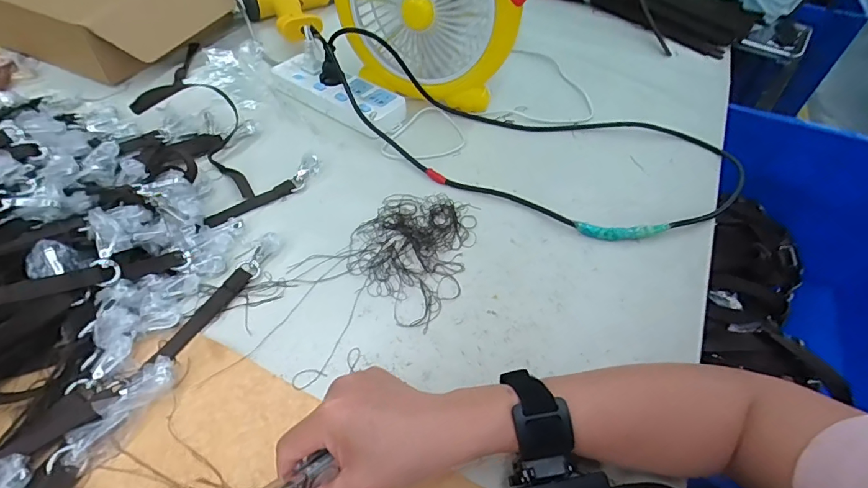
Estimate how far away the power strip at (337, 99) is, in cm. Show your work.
Endpoints: (272, 67), (400, 124)
True size ≈ 19.7 cm
Size in pixels = √((400 - 272)² + (124 - 67)²) = 140 px
Focal length ≈ 450 px
Distance = focal length · true size / size in pixels = 450 · 19.7 / 140 = 63.3 cm
